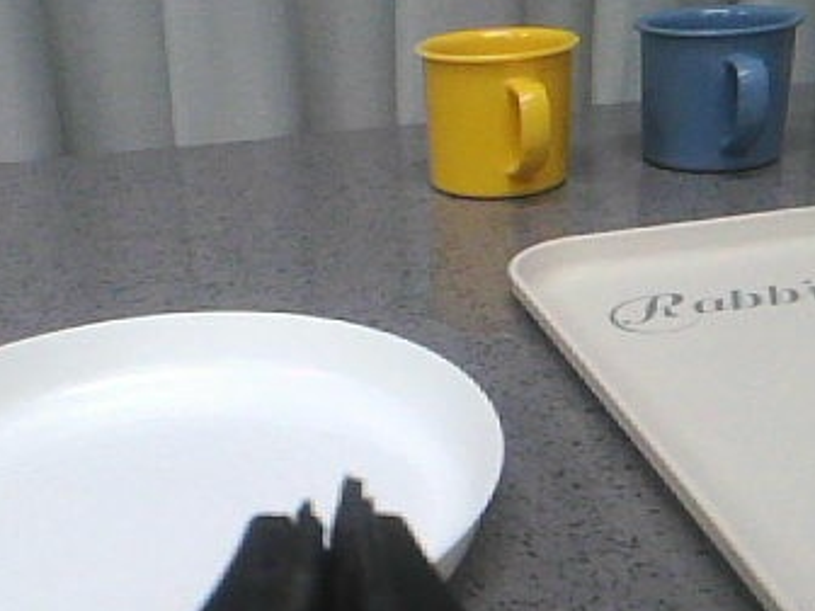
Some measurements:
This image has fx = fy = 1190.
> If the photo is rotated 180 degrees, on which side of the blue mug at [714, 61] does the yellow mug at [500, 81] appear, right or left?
Right
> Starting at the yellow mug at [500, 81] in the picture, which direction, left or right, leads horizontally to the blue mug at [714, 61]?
Right
